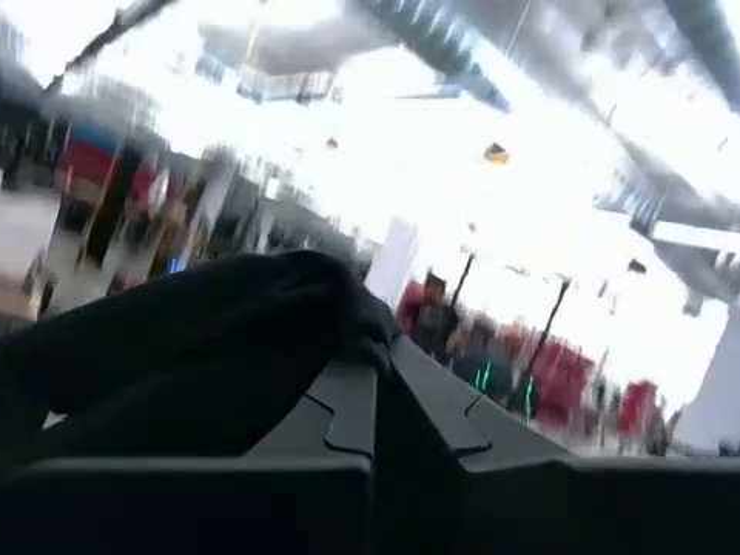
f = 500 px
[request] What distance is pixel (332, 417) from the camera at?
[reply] Roughly 7 centimeters from the viewpoint.
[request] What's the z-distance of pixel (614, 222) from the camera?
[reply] That's 399 centimeters.
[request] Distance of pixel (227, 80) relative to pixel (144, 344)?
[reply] Estimated: 472 centimeters.
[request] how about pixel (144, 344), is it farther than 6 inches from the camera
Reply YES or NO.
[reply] NO.
